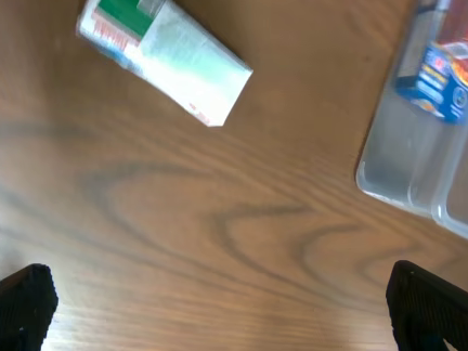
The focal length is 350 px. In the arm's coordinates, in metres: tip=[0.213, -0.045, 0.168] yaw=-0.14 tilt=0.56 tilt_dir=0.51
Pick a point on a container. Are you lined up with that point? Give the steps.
Container: pixel (466, 60)
Spot straight below the gripper: (98, 172)
Gap right in the image: about 0.348 m
Gap up in the image: about 0.099 m
Image right, in the arm's axes = (cos(yaw), sin(yaw)) = (cos(-0.14), sin(-0.14)) = (0.990, -0.140)
Image up, in the arm's axes = (-sin(yaw), cos(yaw)) = (0.140, 0.990)
Move = gap right * image right + gap up * image up = 0.348 * (0.990, -0.140) + 0.099 * (0.140, 0.990) = (0.358, 0.049) m
New position = tip + move = (0.213, -0.045) + (0.358, 0.049) = (0.571, 0.004) m
Length of the move = sqrt(0.358^2 + 0.049^2) = 0.361 m
Lined up (within 0.02 m)? 0.361 >= 0.02, so no
